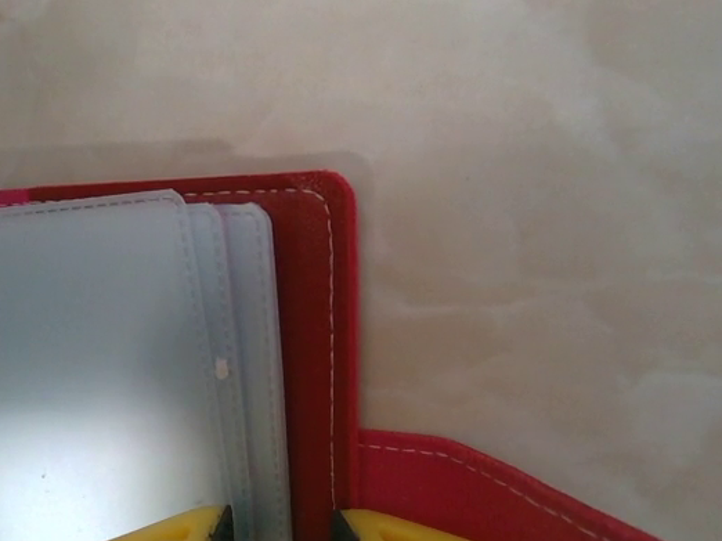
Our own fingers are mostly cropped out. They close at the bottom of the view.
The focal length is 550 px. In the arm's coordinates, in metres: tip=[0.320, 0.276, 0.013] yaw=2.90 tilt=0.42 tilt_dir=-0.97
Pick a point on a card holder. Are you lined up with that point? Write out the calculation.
Card holder: at (311, 266)
Where the gripper would land: (287, 532)
Offset right in the image ≈ 0.004 m
Offset up in the image ≈ 0.045 m
Image right, in the arm's axes = (cos(yaw), sin(yaw)) = (cos(2.90), sin(2.90)) = (-0.971, 0.239)
Image up, in the arm's axes = (-sin(yaw), cos(yaw)) = (-0.239, -0.971)
Move = offset right × image right + offset up × image up = 0.004 × (-0.971, 0.239) + 0.045 × (-0.239, -0.971) = (-0.015, -0.043) m
New position = tip + move = (0.320, 0.276) + (-0.015, -0.043) = (0.305, 0.233) m
Length of the move = √((-0.015)² + (-0.043)²) = 0.046 m
Lined up (within 0.02 m)? 0.046 ≥ 0.02, so no
